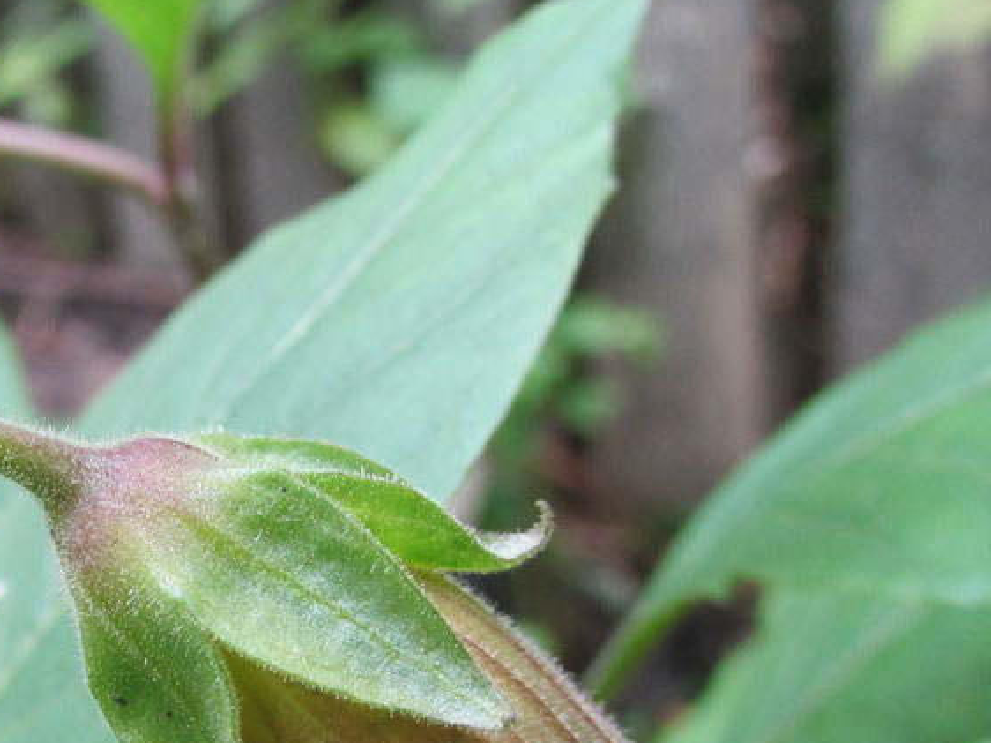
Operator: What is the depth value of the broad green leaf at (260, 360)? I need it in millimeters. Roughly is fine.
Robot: 80 mm
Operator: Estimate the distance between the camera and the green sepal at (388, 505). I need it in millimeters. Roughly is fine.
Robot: 65 mm
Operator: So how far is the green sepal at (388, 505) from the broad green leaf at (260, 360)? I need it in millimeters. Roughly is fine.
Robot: 17 mm
